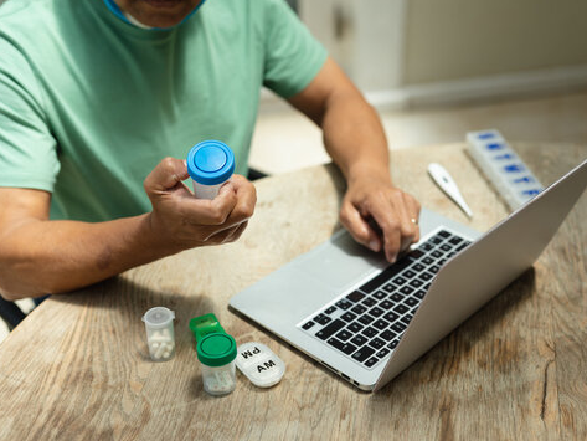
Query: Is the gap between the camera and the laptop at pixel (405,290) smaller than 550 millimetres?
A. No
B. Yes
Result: A
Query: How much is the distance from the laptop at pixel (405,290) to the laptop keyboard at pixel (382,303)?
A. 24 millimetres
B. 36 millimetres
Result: B
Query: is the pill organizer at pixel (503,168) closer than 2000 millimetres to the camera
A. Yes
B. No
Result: A
